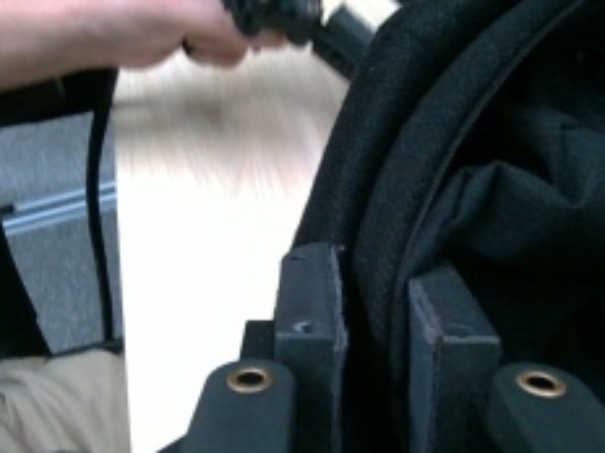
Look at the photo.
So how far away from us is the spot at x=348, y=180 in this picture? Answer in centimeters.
9.6cm
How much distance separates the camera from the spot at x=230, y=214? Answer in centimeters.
31.7cm
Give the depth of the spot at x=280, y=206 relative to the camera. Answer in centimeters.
31.5cm
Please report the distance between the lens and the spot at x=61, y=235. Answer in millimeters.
1269mm
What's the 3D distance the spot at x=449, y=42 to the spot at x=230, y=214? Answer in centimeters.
23.3cm
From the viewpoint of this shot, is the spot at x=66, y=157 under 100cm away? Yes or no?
no
